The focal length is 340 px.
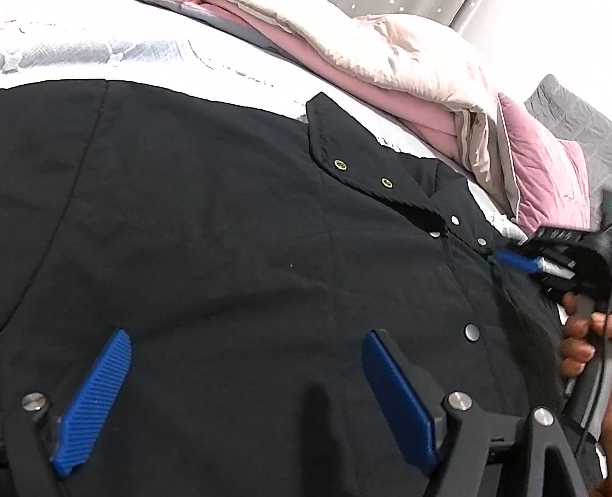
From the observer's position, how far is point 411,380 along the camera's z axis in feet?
0.280

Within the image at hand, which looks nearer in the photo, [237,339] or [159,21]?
[237,339]

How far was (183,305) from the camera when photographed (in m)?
0.117

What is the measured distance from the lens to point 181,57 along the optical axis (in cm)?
30.1

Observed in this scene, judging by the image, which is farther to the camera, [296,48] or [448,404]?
[296,48]

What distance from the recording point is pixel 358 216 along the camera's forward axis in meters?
0.225

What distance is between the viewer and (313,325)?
14.5 cm

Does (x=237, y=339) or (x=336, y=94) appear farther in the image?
(x=336, y=94)

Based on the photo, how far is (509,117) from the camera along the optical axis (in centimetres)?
66.6

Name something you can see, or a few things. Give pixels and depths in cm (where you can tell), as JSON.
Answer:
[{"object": "pink pillow", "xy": [542, 164]}, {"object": "large black snap-button jacket", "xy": [177, 240], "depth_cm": 13.4}, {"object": "pale quilted bedspread", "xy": [40, 59], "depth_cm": 17.3}]

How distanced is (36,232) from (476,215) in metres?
0.407

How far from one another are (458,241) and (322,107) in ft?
0.625

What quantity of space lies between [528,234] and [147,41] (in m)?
0.801

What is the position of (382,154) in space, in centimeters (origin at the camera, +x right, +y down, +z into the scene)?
(7.8, -9.1, 31.9)

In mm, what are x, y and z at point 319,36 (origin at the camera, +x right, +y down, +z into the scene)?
(41, -395, 544)

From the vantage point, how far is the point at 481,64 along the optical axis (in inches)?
30.81

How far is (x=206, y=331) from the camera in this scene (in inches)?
4.55

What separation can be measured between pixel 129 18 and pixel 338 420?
55.4cm
